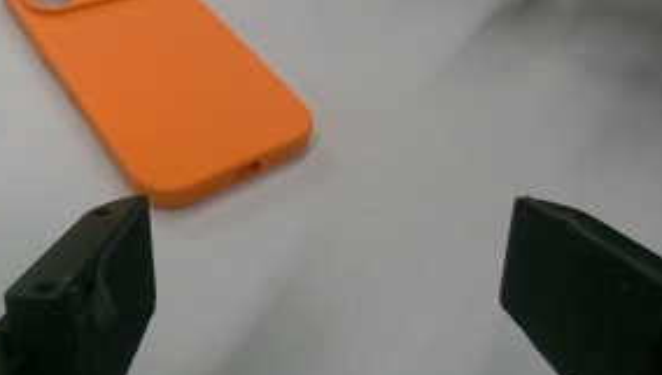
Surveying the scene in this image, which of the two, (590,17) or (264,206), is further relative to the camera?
(590,17)

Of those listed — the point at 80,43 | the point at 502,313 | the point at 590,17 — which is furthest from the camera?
the point at 590,17

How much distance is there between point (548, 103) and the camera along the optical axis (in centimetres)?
25.7

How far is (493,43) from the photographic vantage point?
0.282m

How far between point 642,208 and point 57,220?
8.96 inches

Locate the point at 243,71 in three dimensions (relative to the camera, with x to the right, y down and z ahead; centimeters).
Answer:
(-3.6, -4.8, 20.8)

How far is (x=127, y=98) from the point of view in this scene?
0.186 meters

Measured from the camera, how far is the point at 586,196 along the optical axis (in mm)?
220

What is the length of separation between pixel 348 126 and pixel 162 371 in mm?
125

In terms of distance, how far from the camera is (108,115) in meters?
0.179

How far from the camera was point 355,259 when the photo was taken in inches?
6.92

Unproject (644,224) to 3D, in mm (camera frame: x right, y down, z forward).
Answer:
(125, 15, 216)

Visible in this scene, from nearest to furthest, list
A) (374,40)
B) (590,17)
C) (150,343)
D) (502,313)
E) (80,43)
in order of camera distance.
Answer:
1. (150,343)
2. (502,313)
3. (80,43)
4. (374,40)
5. (590,17)

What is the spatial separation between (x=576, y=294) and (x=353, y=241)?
0.329 feet

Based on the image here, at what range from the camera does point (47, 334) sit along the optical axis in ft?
0.203

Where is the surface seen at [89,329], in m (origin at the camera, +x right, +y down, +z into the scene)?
(-0.034, 0.020, 0.067)

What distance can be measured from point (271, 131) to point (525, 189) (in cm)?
10.7

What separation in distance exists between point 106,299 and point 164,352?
0.075 m

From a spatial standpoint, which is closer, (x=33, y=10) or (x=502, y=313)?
(x=502, y=313)

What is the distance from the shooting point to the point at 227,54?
21.3 centimetres

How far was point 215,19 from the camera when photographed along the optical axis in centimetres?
22.6

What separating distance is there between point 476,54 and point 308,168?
0.414 feet
